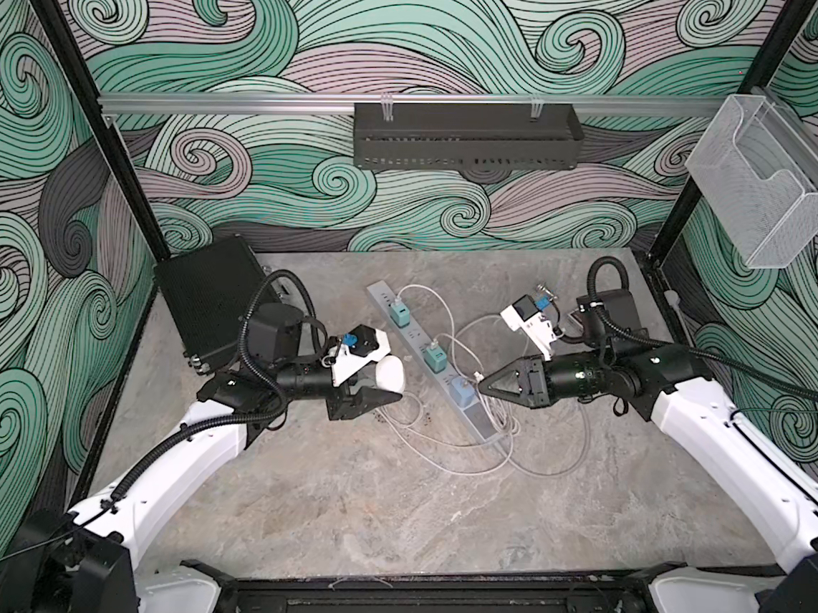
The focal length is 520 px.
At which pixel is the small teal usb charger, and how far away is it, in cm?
(401, 316), 103.5 cm
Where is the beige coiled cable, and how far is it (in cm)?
(502, 472), 89.9 cm
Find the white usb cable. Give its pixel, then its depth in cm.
(512, 441), 93.0 cm
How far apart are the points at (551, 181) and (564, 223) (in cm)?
13.1
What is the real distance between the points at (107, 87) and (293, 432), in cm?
72.3
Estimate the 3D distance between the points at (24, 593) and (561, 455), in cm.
78.2
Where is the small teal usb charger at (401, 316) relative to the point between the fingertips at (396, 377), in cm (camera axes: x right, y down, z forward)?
1.5, -7.8, 27.7
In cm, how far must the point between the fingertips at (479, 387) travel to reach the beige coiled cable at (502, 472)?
25.0
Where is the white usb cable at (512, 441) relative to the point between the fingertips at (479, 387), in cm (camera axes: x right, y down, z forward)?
9.3, 13.0, 19.3
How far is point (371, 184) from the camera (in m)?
1.140
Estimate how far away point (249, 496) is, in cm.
87.2
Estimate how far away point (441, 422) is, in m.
0.964
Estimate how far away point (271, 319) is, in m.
0.627
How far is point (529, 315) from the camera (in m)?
0.695
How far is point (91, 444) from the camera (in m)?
0.981
